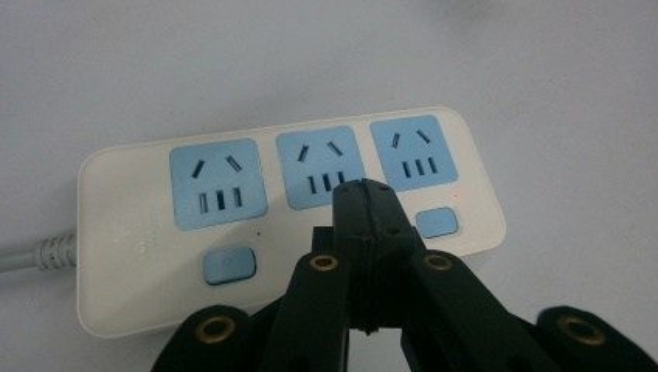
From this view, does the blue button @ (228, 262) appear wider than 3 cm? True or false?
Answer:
false
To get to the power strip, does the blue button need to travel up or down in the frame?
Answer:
up
